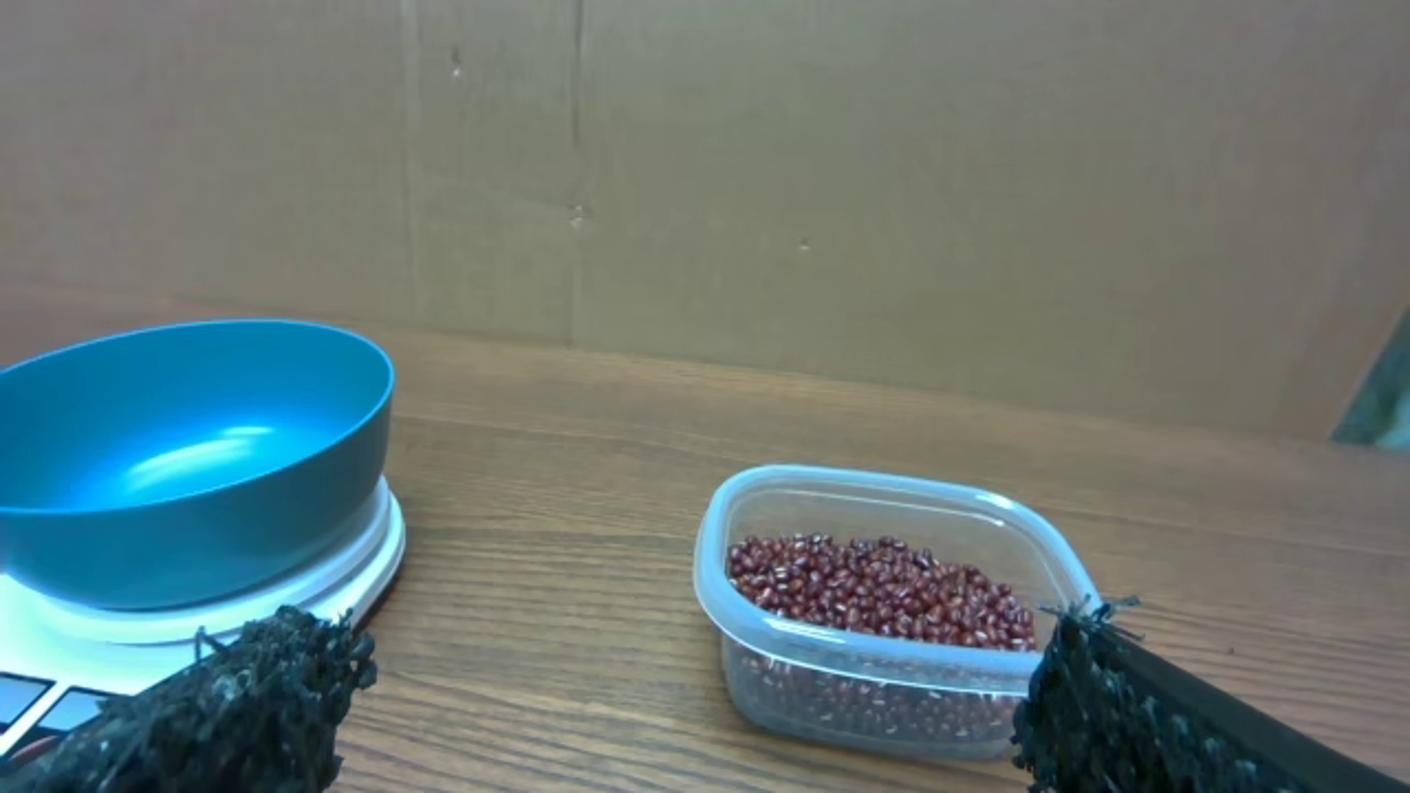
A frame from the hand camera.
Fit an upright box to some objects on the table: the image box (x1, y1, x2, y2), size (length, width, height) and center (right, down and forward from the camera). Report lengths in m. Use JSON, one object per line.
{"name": "clear plastic container", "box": [694, 465, 1102, 760], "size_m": [0.153, 0.113, 0.071], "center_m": [0.072, 0.096, 0.305]}

